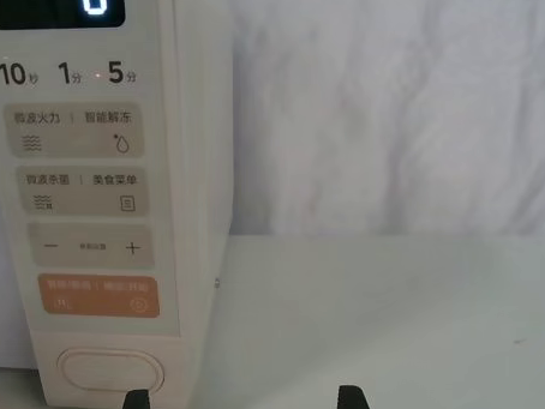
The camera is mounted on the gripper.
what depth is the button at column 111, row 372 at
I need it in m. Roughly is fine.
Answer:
about 0.24m
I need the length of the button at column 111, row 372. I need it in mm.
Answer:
about 55mm
